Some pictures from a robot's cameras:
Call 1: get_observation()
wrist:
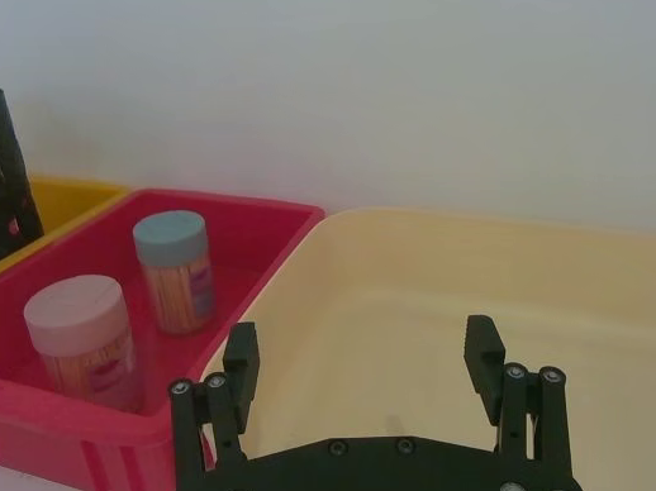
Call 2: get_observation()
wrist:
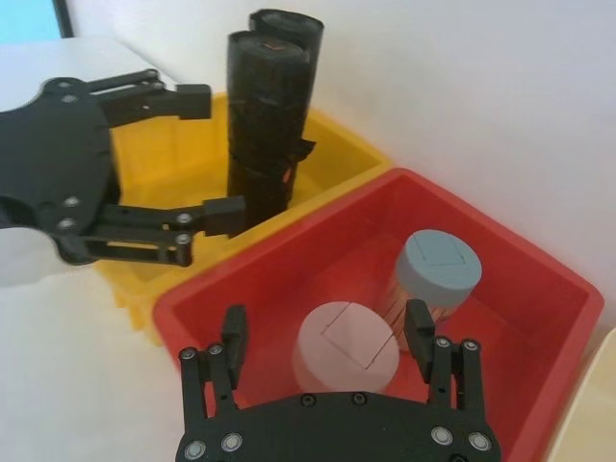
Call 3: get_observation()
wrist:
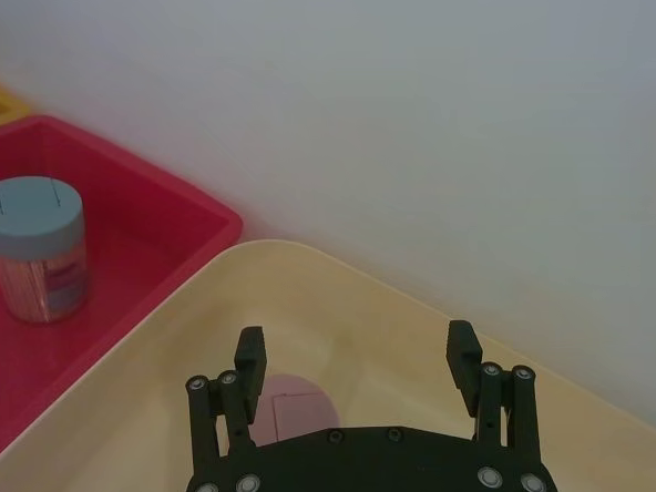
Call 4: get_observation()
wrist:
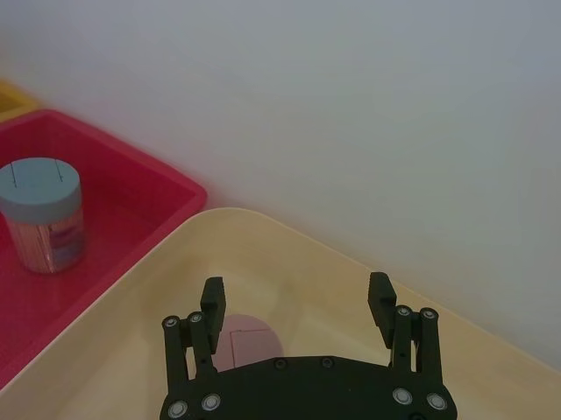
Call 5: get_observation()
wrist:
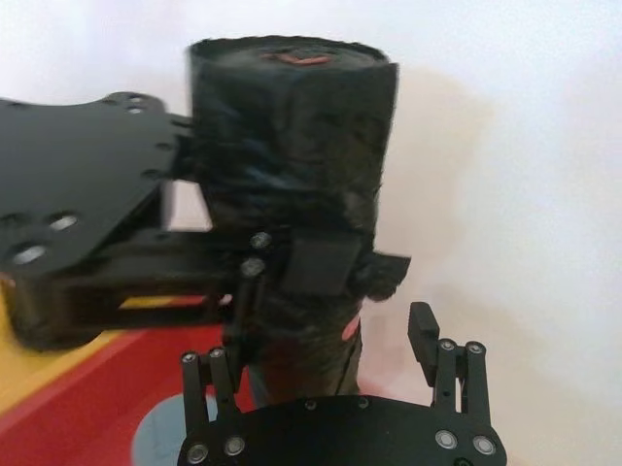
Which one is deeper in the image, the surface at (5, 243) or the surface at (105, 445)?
the surface at (105, 445)
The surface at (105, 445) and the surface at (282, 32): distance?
about 28.1 cm
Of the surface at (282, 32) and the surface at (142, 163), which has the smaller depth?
the surface at (142, 163)
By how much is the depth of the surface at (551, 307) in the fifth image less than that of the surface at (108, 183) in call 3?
14.6 cm
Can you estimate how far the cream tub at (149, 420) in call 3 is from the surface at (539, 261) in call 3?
about 23.9 cm
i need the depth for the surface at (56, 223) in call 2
about 14.0 cm
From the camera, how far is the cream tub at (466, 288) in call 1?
about 38.0 cm
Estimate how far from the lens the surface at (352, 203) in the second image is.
about 28.3 cm
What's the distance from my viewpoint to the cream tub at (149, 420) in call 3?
about 24.0 cm
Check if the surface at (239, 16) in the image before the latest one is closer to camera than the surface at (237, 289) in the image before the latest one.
yes
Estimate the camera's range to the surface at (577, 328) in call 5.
about 16.7 cm
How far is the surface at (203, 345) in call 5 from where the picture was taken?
about 28.7 cm
